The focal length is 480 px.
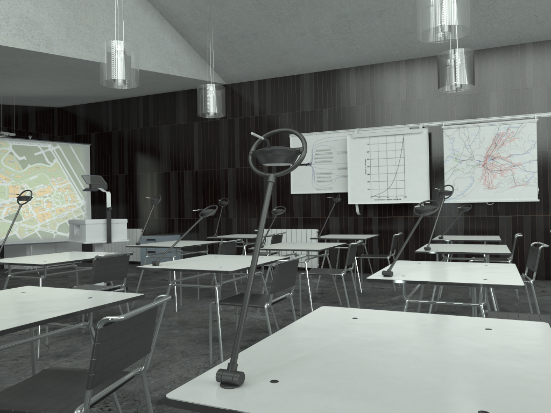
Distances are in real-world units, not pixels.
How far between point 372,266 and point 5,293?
5.97 metres

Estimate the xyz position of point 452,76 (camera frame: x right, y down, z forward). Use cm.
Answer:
(180, -132, 485)

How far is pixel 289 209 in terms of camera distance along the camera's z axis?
7.93 meters

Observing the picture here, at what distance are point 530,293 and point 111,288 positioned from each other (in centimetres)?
457

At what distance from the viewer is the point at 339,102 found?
763cm

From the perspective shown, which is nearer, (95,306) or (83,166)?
(95,306)

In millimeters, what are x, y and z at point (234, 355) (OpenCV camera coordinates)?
(-81, 296, 947)

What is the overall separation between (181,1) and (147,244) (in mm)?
3525

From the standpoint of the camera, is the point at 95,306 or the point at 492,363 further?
the point at 95,306

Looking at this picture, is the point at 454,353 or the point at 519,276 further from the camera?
the point at 519,276

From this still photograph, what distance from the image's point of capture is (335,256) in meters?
7.61

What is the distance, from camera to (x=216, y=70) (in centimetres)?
807

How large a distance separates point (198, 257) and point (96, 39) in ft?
11.5

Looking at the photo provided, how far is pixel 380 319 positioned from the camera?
148 centimetres

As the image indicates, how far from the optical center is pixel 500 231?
6.65m

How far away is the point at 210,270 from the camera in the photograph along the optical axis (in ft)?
9.11

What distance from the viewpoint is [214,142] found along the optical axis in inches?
335

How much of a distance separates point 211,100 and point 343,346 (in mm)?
5193

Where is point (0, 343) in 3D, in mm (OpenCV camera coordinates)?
(-2123, 1060, 3680)

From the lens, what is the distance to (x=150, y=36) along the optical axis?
6.58 metres

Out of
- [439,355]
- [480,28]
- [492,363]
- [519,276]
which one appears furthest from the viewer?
[480,28]

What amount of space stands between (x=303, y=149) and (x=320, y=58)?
6.72 m

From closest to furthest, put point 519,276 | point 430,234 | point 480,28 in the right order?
1. point 519,276
2. point 480,28
3. point 430,234
